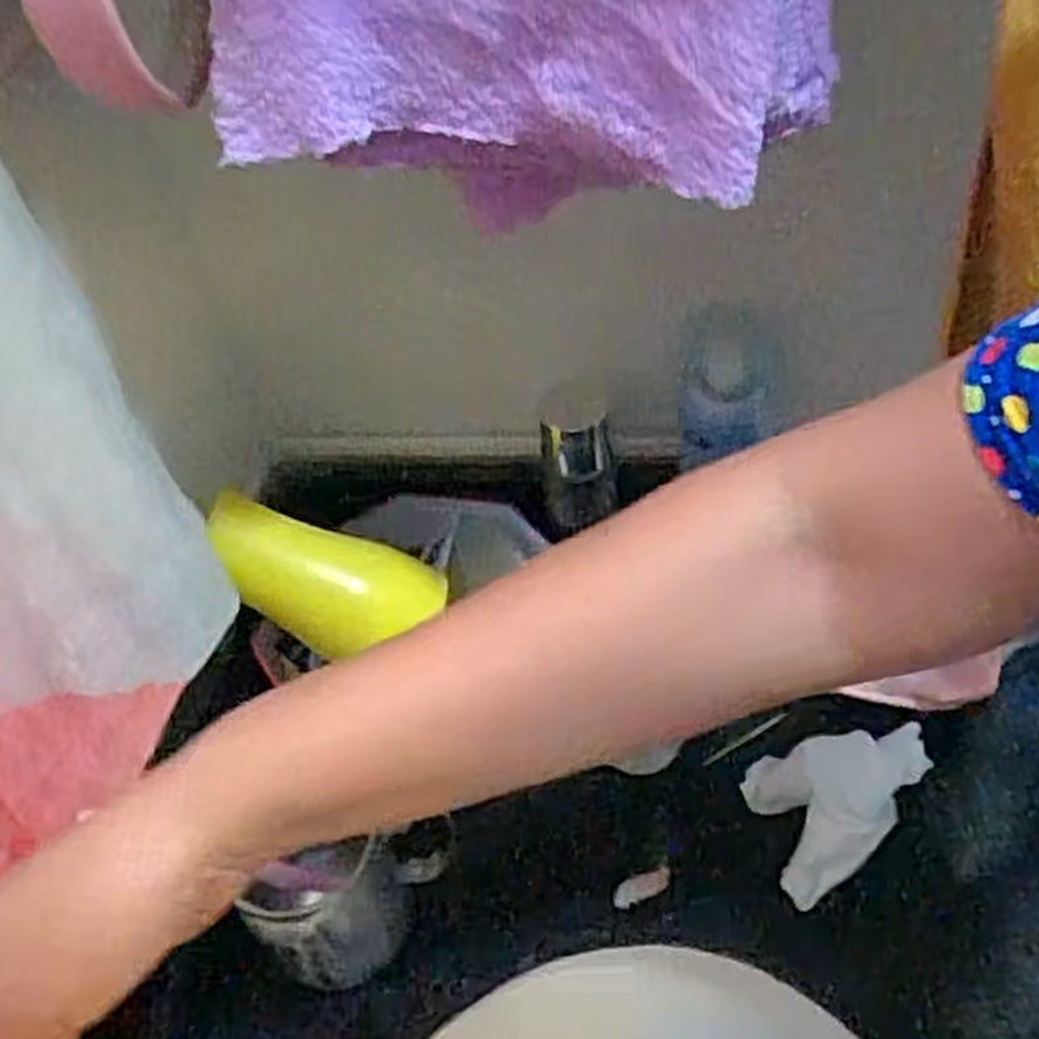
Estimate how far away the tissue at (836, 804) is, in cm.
56.8
